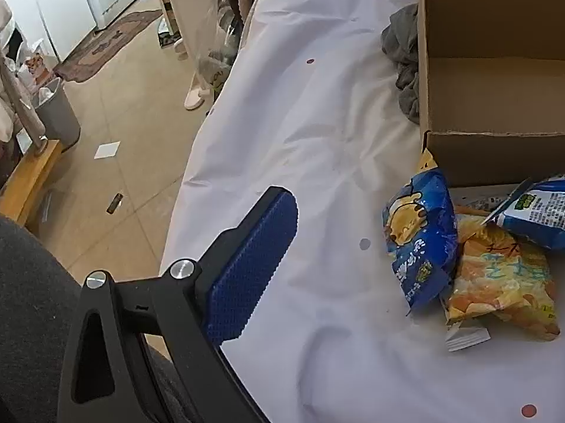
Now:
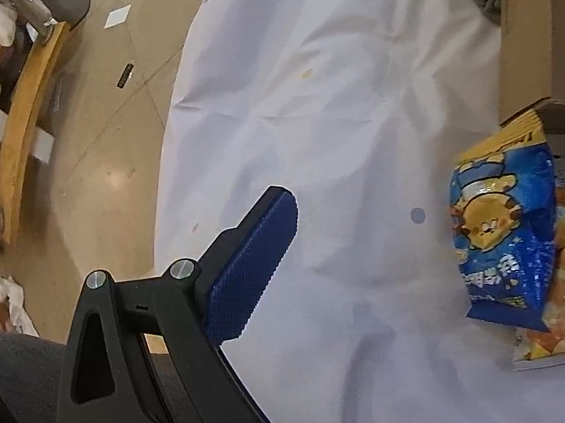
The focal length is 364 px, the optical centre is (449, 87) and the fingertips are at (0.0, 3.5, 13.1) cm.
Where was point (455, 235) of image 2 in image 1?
[387, 243]
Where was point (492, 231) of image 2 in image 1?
[408, 230]
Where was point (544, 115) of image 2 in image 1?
[433, 151]
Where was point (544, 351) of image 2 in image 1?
[458, 311]
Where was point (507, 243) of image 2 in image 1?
[418, 235]
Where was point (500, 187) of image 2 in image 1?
[411, 200]
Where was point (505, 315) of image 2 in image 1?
[426, 293]
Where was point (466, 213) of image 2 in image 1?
[392, 223]
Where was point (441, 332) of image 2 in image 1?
[389, 331]
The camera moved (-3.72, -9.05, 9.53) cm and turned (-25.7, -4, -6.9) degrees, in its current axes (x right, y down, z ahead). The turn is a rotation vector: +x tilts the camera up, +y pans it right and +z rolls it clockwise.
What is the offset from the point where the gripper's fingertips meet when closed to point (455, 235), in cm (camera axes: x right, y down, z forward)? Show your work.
Same point in image 1: (387, 243)
Lens distortion: large, but it has little effect on this depth
With the camera's turn undone = (387, 243) rotated by (25.7, 4, 6.9) degrees = (410, 65)
Disparity in y = 65 - 235 = -170 px
Pixels from centre = 65 - 87 = -22 px
Depth = (focal length * move down - pixels from centre * move ahead) / disparity = (364 * (-9.05) - (-22) * 9.53) / (-170) = (-3294.2 - (-209.66)) / (-170) = -3084.54 / (-170) = 18.1 cm
Right of the camera ~ 0.3 cm
Down from the camera ~ 7.8 cm
Offset = (right, down, depth) - fingertips = (0.3, 7.8, 18.1) - (0.0, 3.5, 13.1) = (0.3, 4.3, 5.0) cm
If I closed now, would that point be between the fingertips? no
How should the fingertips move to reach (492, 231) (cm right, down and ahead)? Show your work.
Same point in image 1: (408, 230)
Lens distortion: small
With the camera's turn undone = (408, 230) rotated by (25.7, 4, 6.9) degrees = (430, 56)
Disparity in y = 56 - 231 = -175 px
Pixels from centre = 56 - 87 = -31 px
Depth = (focal length * move down - pixels from centre * move ahead) / disparity = (364 * (-9.05) - (-31) * 9.53) / (-175) = (-3294.2 - (-295.43)) / (-175) = -2998.77 / (-175) = 17.1 cm
Right of the camera ~ 2.1 cm
Down from the camera ~ 7.2 cm
Offset = (right, down, depth) - fingertips = (2.1, 7.2, 17.1) - (0.0, 3.5, 13.1) = (2.1, 3.7, 4.0) cm
If I closed now, would that point be between the fingertips? no
